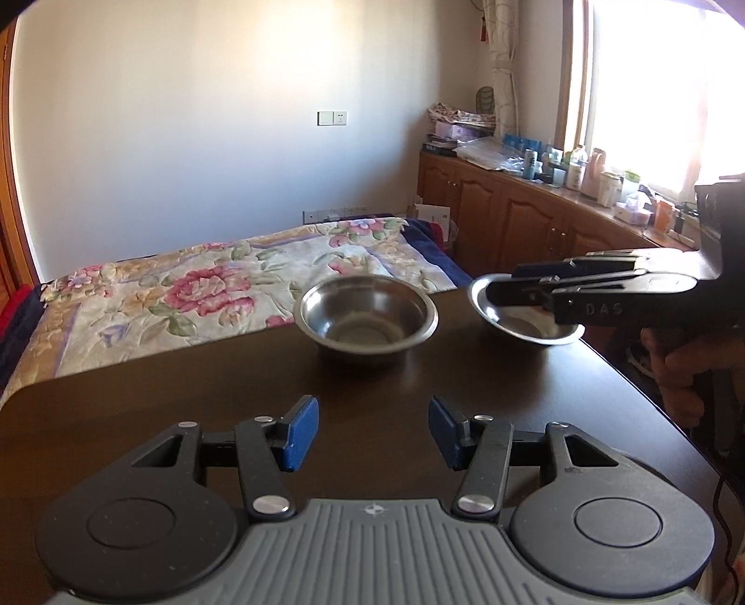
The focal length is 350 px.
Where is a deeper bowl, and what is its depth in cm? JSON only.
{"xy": [368, 319], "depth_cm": 34.6}
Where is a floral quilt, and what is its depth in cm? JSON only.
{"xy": [186, 298], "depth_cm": 84.6}
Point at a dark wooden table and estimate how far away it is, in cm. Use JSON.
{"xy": [140, 419], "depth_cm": 22.9}
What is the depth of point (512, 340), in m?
0.337
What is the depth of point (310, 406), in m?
0.122
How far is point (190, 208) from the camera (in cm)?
159.6
